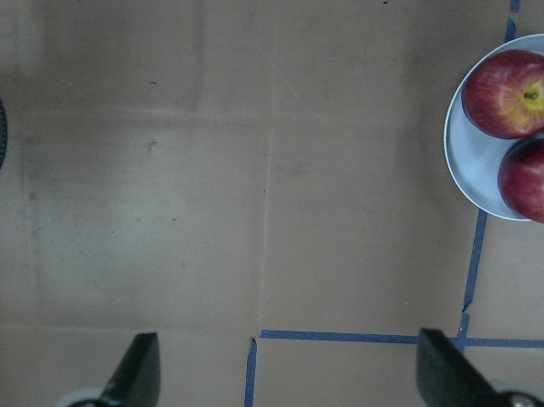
The approach depth from the fingertips to the apple near (502, 96) is about 8 inches.
Measured in the wrist cam image, the apple near (502, 96)'s vertical distance from the end effector's aim line is 5 inches up.
The side of the gripper that the apple near (502, 96) is on is the right.
